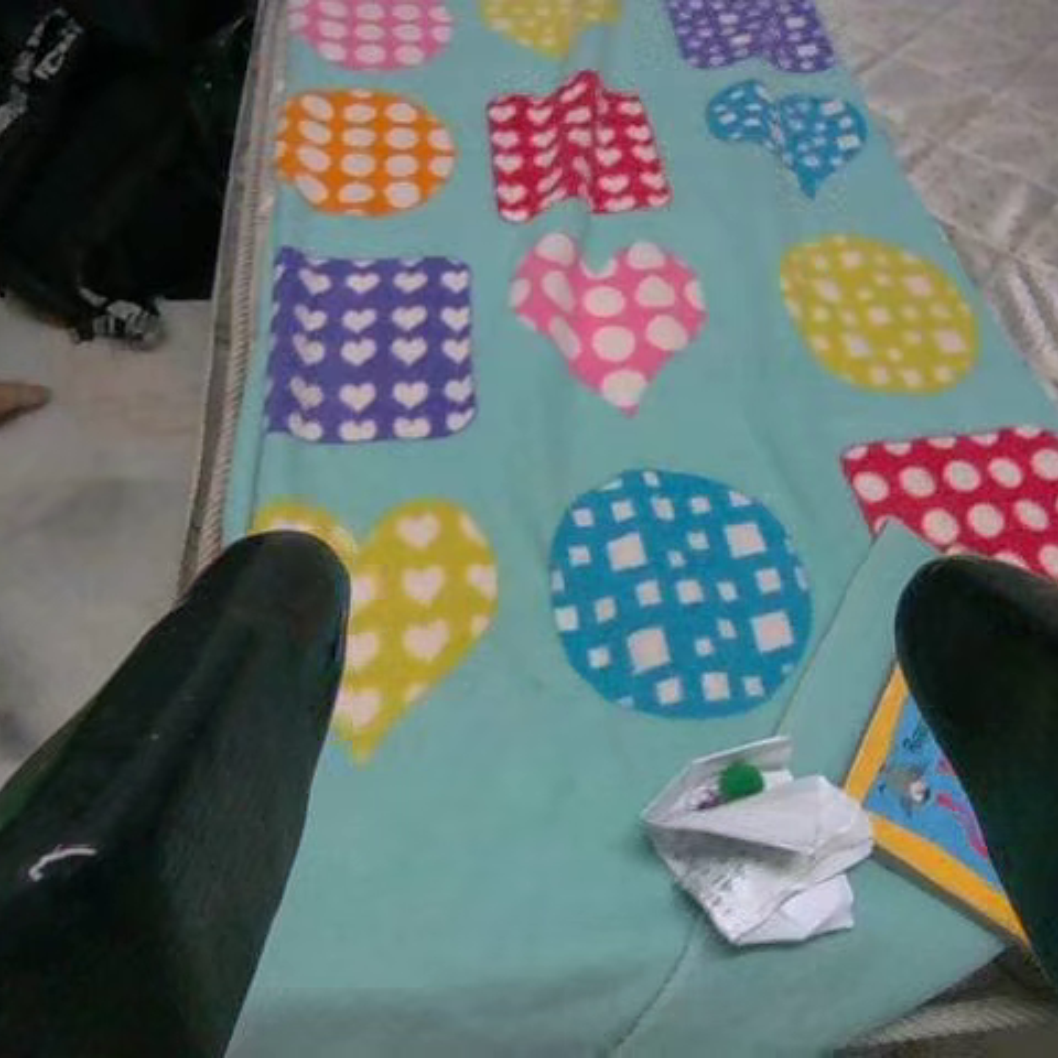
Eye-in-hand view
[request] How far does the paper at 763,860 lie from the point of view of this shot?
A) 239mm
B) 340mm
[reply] B
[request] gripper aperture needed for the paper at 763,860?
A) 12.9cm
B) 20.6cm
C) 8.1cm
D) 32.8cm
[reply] C
